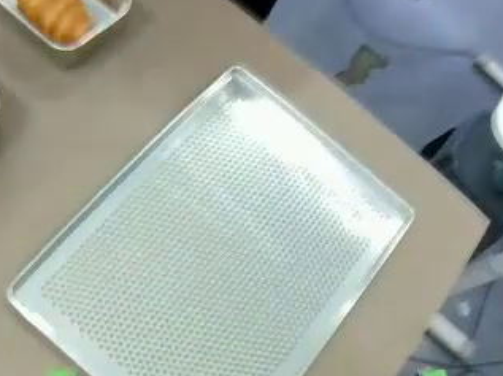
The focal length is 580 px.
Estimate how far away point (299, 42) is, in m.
1.86
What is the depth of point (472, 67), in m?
2.00
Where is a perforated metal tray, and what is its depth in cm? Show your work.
Location: (200, 283)
Edges: (116, 176), (319, 350)
Span in pixels = √((319 − 116)² + (350 − 176)²) = 267 px
Physical span ≈ 30.7 cm
Depth = focal length × physical span ÷ span in pixels = 580 × 30.7 ÷ 267 = 66.7 cm
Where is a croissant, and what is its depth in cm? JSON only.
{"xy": [51, 5], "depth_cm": 65.9}
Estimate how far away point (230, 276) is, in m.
0.65
